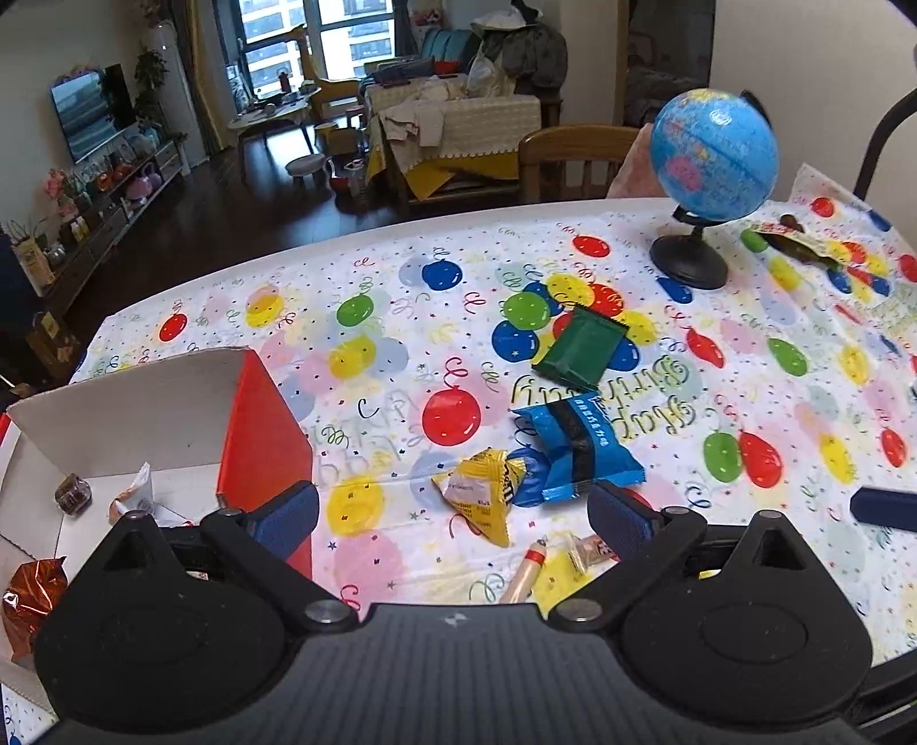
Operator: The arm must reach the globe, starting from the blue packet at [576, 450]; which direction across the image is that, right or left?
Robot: right
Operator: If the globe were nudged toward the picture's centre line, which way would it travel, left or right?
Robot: left
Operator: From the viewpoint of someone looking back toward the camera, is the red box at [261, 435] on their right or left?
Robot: right
